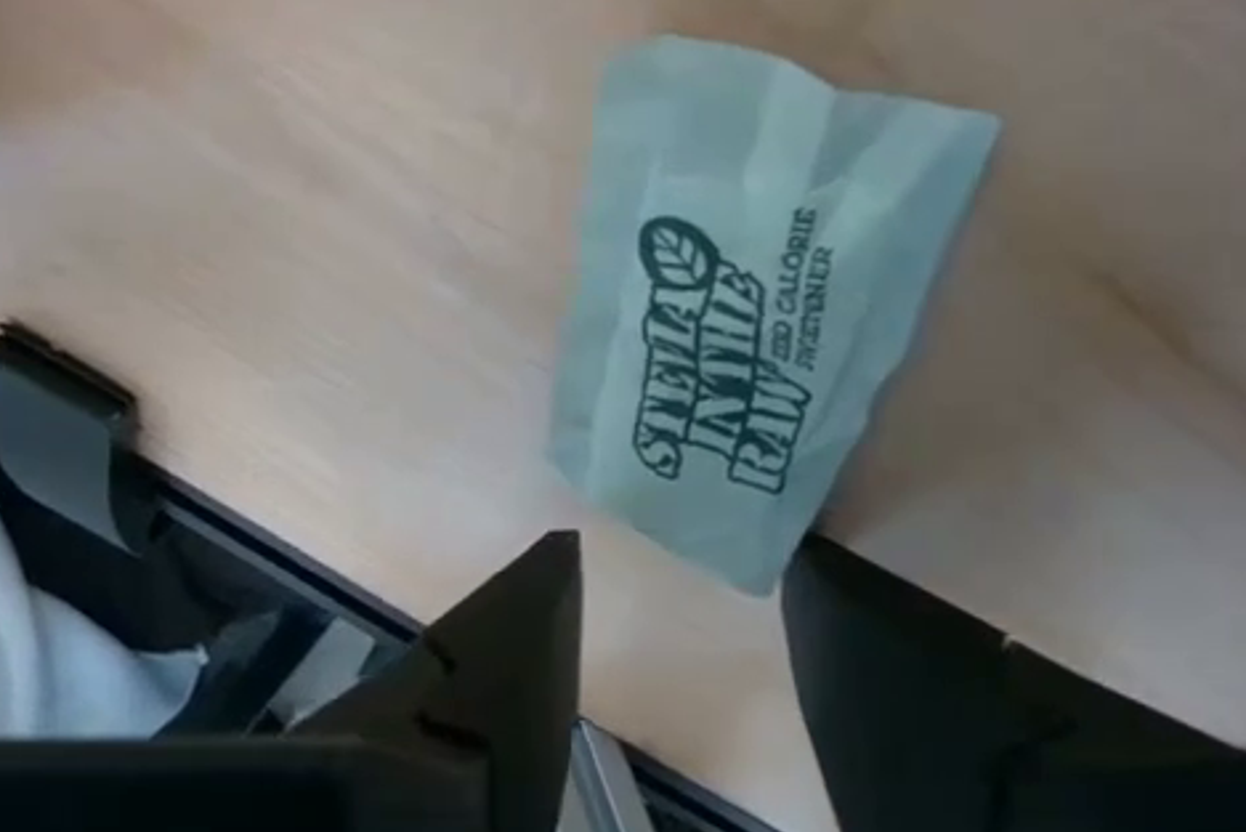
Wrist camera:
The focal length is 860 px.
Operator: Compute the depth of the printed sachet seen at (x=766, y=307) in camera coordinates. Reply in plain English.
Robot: The camera sees the printed sachet seen at (x=766, y=307) at a depth of 8.7 cm.
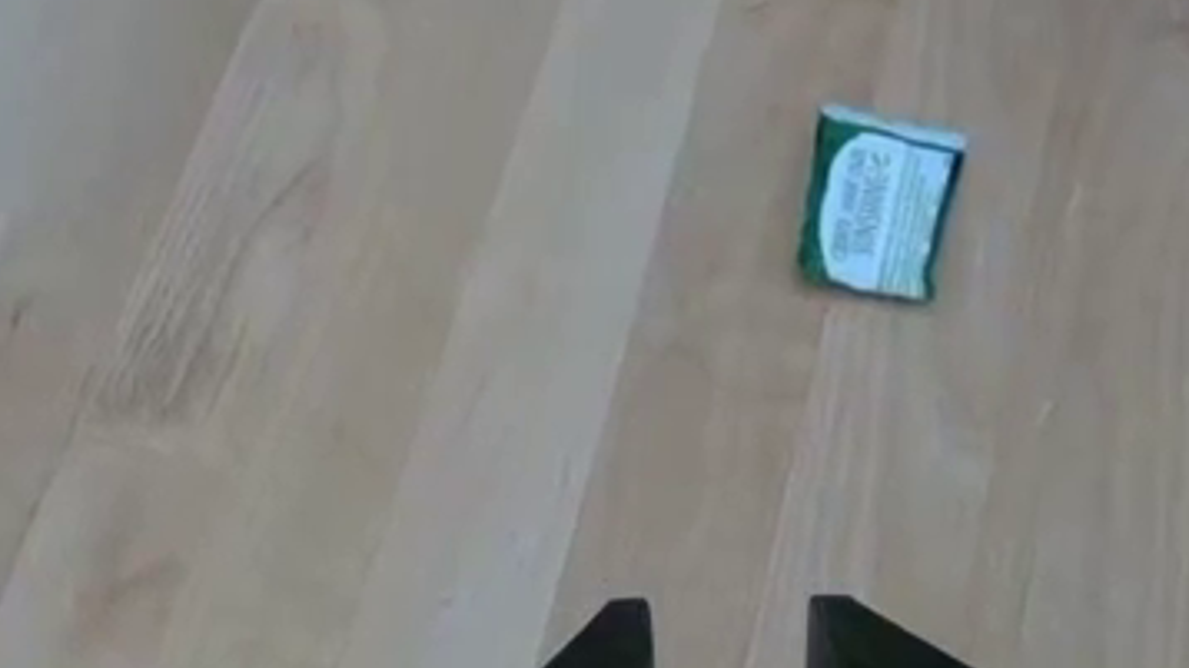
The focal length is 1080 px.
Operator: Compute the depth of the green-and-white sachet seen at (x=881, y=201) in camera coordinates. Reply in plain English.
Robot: The camera sees the green-and-white sachet seen at (x=881, y=201) at a depth of 27.7 cm.
